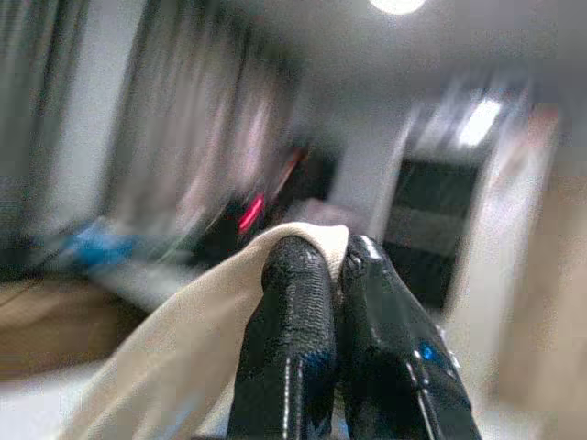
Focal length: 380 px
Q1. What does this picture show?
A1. It shows a black two-fingered gripper holding up a cream-coloured cloth in a blurry indoor room.

Q2. depth from camera for the point at [164, 339]
A2. 110 millimeters

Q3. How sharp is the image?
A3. The gripper is fairly clear, but the background is heavily blurred and the picture looks grainy.

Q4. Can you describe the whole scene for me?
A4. A black gripper in the foreground is pinching a piece of cream-coloured cloth, which hangs down to the left. Behind it is a blurred room with greyish curtains, a bright ceiling light, a white-framed opening with dark panels, and some indistinct items including something blue and a red glow or streak.

Q5. How far into the scene is the point at [120, 390], counting from the camera?
A5. 118 millimeters

Q6. i need the depth for the point at [222, 361]
A6. 99 millimeters

